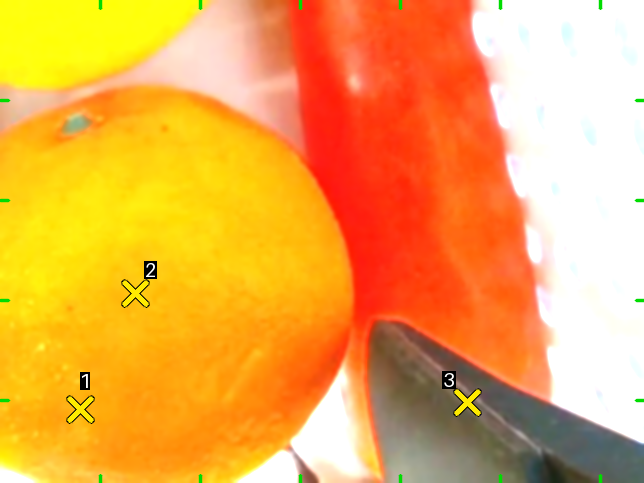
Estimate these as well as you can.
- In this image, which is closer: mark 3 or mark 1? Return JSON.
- {"result": "mark 3"}
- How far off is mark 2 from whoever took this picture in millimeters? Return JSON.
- {"result_mm": 124}
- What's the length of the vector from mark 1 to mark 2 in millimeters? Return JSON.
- {"result_mm": 20}
